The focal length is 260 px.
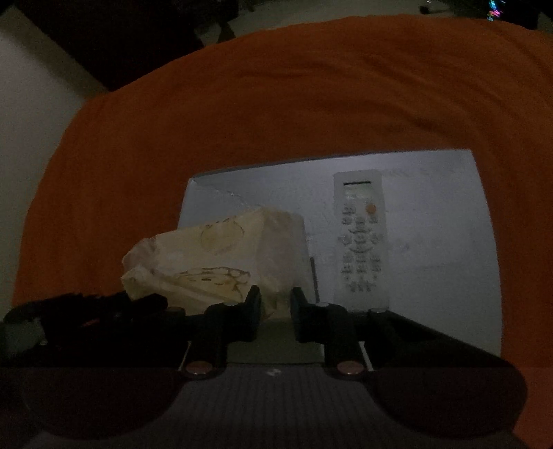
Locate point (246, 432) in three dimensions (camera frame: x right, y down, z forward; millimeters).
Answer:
(-6, 38, 39)

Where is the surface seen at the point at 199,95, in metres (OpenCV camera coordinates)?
(-0.161, -0.283, 0.463)

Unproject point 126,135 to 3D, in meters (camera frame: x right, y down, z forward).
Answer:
(-0.363, -0.235, 0.515)

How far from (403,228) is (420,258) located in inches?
1.26

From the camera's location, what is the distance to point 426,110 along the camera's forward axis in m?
0.285

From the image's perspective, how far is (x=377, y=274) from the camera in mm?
203

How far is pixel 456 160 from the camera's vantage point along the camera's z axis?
21.9 centimetres

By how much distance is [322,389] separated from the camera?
52 mm

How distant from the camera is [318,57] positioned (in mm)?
388

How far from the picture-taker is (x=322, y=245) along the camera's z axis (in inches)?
9.75

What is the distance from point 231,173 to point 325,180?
12.1 cm

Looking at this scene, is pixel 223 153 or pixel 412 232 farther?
pixel 223 153

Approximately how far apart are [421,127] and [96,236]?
0.587 metres

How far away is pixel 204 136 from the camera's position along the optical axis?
409mm

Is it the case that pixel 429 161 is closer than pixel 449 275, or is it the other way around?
pixel 449 275

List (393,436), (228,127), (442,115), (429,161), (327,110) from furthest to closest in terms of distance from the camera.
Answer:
(228,127), (327,110), (442,115), (429,161), (393,436)

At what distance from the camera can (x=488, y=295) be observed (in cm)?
17.1

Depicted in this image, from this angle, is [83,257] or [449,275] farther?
[83,257]

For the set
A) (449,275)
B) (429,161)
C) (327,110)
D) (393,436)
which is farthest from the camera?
(327,110)

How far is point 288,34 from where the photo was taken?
1.466 feet

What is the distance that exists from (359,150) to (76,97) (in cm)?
146.9

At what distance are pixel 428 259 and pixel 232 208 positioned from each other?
21.6 cm

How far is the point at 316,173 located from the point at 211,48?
0.530 m
